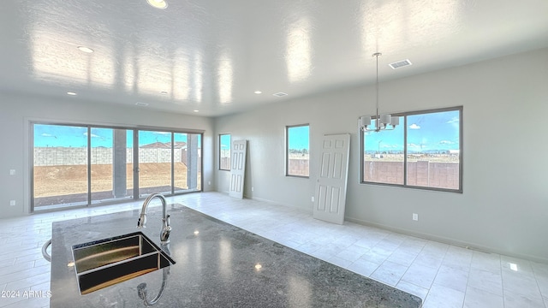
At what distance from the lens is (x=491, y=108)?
3.38m

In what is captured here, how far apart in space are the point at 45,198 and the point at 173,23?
243 inches

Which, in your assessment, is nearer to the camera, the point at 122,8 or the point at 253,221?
the point at 122,8

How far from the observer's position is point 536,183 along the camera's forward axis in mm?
3092

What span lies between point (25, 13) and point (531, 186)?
616 centimetres

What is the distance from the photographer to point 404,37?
8.85 ft

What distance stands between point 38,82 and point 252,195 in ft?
17.7

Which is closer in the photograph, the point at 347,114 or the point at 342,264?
the point at 342,264

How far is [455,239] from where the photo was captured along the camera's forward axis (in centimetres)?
365

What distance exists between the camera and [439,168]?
12.8 ft

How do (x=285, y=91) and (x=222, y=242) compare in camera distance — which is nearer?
(x=222, y=242)

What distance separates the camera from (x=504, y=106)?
10.8 feet

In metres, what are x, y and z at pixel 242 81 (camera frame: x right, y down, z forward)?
(-0.59, -1.36, 4.37)

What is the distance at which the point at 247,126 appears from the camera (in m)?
7.39

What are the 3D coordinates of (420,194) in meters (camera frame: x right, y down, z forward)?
(2.53, 0.70, 4.00)

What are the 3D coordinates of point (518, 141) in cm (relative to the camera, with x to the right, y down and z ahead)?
(337, -17, 320)

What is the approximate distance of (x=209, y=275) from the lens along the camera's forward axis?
1123mm

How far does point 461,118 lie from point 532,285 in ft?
7.52

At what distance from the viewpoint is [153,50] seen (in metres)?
3.05

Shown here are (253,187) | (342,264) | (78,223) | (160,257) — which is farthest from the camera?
(253,187)

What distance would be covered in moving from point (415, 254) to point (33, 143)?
8.18 metres

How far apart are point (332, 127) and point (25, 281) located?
5283 millimetres

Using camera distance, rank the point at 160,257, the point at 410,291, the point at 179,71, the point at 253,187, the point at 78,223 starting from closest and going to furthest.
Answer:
the point at 160,257
the point at 78,223
the point at 410,291
the point at 179,71
the point at 253,187
